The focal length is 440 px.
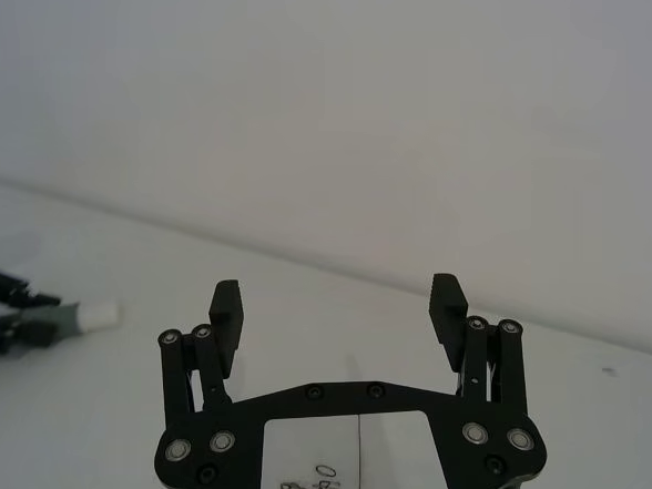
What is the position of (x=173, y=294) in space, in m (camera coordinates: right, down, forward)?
(-0.155, 0.051, 0.440)

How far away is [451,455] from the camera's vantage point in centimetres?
10.6

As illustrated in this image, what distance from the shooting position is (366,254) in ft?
1.56

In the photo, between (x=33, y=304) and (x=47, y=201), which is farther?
(x=47, y=201)

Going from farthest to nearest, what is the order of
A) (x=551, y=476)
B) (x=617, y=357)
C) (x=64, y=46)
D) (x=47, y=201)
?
(x=47, y=201), (x=64, y=46), (x=617, y=357), (x=551, y=476)

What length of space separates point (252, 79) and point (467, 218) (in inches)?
9.71

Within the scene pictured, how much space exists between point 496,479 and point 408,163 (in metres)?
0.34

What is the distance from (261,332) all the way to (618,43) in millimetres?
365

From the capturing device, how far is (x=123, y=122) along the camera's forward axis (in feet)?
1.62

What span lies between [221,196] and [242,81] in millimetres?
139

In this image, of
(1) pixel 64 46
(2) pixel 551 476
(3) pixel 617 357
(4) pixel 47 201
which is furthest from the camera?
(4) pixel 47 201

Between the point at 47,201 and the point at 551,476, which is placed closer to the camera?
the point at 551,476

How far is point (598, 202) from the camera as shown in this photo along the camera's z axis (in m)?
0.38

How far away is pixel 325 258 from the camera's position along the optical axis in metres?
0.49

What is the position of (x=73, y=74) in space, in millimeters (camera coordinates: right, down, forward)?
(-283, -191, 480)

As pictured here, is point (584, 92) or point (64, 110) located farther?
point (64, 110)

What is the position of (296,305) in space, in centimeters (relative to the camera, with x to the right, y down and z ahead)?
(-3.0, 6.1, 43.6)

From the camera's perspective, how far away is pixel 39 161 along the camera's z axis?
572 mm

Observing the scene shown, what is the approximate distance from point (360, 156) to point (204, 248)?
8.25 inches

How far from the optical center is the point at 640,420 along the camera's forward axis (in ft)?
1.03

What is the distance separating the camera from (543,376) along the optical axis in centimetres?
34.7

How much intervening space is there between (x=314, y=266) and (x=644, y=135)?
318mm

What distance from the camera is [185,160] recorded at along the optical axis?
0.49m
